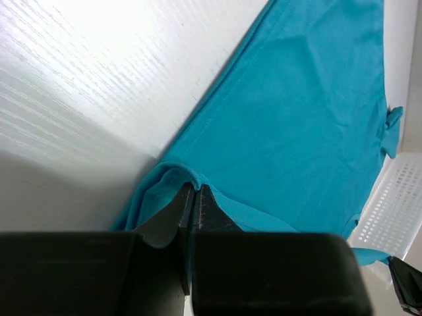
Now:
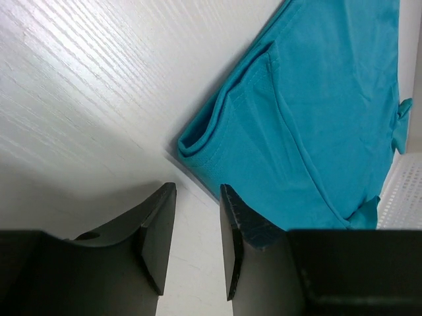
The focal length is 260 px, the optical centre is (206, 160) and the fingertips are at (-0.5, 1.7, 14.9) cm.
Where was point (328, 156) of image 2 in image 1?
[299, 189]
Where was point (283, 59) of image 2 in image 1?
[230, 124]
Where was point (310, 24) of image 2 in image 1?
[263, 79]
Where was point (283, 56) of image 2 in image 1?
[230, 121]
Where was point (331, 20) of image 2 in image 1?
[293, 64]
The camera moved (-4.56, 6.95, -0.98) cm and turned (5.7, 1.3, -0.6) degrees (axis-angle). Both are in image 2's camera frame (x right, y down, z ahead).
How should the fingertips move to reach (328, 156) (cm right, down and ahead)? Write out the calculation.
Same point in image 1: (299, 189)
Lens distortion: small
With the camera's turn undone = (299, 189) rotated by (-5.7, -1.3, 0.6) degrees = (293, 216)
Parallax in y = 216 - 156 = 60 px
Pixels from centre = 216 - 160 = 56 px
Depth = (focal length · move down - pixels from centre · move ahead) / parallax = (260 · 6.95 - 56 · (-0.98)) / 60 = (1807 - (-54.88)) / 60 = 1861.88 / 60 = 31.0 cm
Right of the camera ≈ 14.7 cm
Down from the camera ≈ -0.5 cm
From the fingertips = (right, down, depth) - fingertips = (14.7, -0.5, 31.0) - (-0.5, 1.7, 14.9) = (15.2, -2.2, 16.1) cm
Would the fingertips close on that exact spot? no
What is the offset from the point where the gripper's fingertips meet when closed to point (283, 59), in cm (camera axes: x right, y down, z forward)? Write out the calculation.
Same point in image 1: (230, 124)
Lens distortion: small
With the camera's turn undone = (230, 124) rotated by (-5.7, -1.3, 0.6) degrees = (224, 150)
Parallax in y = 150 - 59 = 91 px
Pixels from centre = 150 - 160 = -10 px
Depth = (focal length · move down - pixels from centre · move ahead) / parallax = (260 · 6.95 - (-10) · (-0.98)) / 91 = (1807 - 9.8) / 91 = 1797.2 / 91 = 19.7 cm
Right of the camera ≈ 6.0 cm
Down from the camera ≈ -7.8 cm
From the fingertips = (right, down, depth) - fingertips = (6.0, -7.8, 19.7) - (-0.5, 1.7, 14.9) = (6.5, -9.5, 4.8) cm
Would the fingertips close on that exact spot? no
